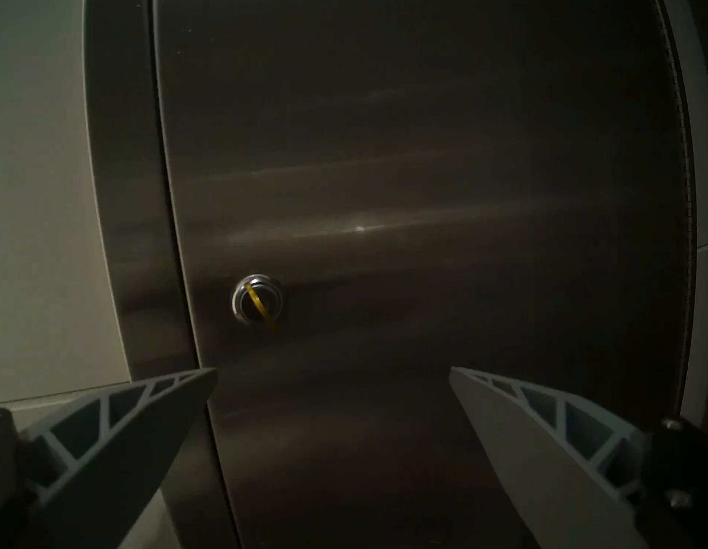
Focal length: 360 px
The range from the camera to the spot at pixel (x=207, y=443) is 14 cm.
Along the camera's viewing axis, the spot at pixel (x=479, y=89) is 17 cm out.
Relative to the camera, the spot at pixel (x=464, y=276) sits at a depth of 18 cm.
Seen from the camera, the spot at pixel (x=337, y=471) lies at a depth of 16 cm.
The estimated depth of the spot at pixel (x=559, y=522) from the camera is 6 cm.
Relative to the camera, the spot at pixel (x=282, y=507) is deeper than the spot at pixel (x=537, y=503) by 8 cm.
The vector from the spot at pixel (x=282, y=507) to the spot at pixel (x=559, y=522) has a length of 13 cm.
